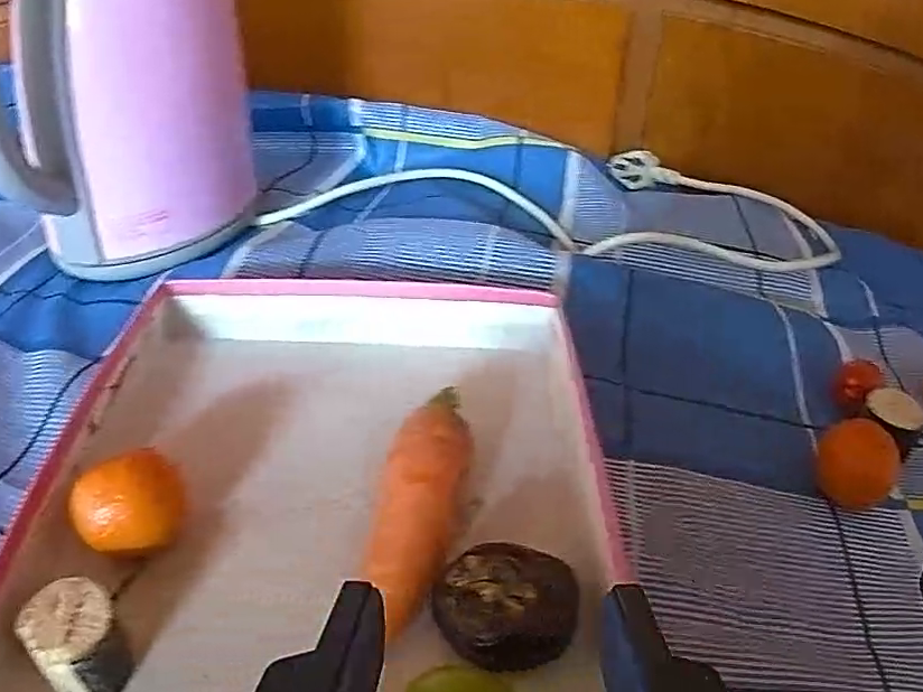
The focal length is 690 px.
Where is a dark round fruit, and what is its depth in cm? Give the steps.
Position in the image: (506, 606)
Opposite edges: (431, 608), (579, 608)
Span in the image = 579 - 431 = 148 px
True span ~ 4.2 cm
Distance = focal length * true span / span in the image = 690 * 4.2 / 148 = 19.6 cm
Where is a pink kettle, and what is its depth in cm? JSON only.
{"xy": [114, 66], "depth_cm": 27.3}
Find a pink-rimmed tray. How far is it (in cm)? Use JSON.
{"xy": [372, 292], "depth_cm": 29.8}
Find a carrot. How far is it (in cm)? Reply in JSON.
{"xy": [422, 503], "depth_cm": 21.0}
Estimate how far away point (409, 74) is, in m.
0.479
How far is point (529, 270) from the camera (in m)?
0.355
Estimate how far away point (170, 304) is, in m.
0.290
